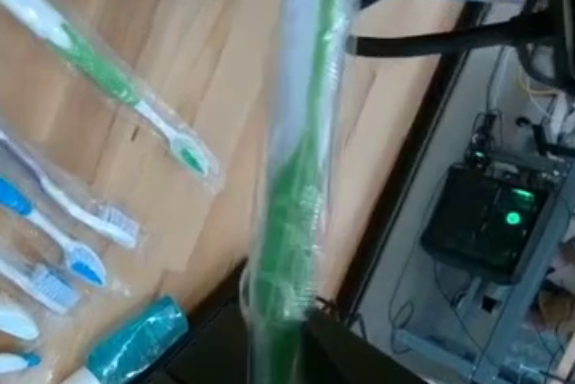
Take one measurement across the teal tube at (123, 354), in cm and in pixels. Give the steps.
True size ≈ 3.4 cm
Opposite edges: (106, 332), (138, 373)
Size in the image = sqrt((138 - 106)^2 + (373 - 332)^2) = 52 px
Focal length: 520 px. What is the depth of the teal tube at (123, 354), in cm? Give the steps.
Depth = focal length * true size / size in the image = 520 * 3.4 / 52 = 34.0 cm
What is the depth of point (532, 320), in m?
2.952
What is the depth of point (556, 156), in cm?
293.6
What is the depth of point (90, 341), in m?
0.328
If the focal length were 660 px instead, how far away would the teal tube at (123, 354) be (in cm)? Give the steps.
Depth = focal length * true size / size in the image = 660 * 3.4 / 52 = 43.2 cm
